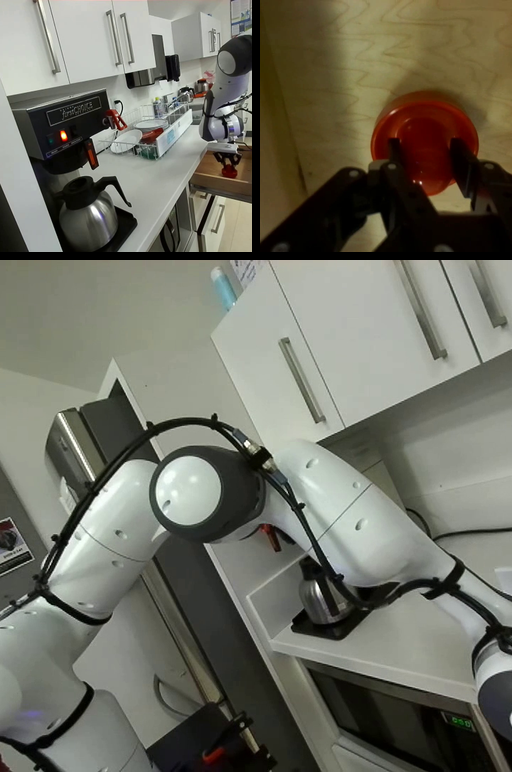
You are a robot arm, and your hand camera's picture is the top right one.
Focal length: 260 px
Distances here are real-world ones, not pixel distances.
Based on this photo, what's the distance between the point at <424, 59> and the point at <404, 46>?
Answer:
0.018 m
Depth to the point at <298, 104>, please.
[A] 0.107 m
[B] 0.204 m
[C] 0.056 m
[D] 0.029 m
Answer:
[B] 0.204 m
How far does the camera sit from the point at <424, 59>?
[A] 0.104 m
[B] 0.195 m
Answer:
[B] 0.195 m
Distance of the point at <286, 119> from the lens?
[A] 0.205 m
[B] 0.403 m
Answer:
[A] 0.205 m
